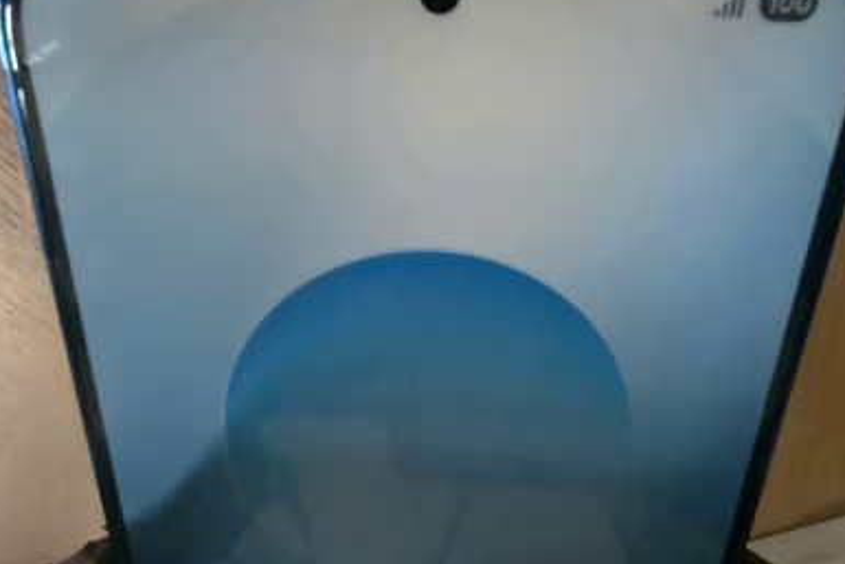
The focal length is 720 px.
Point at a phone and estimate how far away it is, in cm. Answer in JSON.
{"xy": [442, 165], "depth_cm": 6.4}
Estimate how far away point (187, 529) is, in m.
0.082
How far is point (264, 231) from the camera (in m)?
0.068
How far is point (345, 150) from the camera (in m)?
0.064
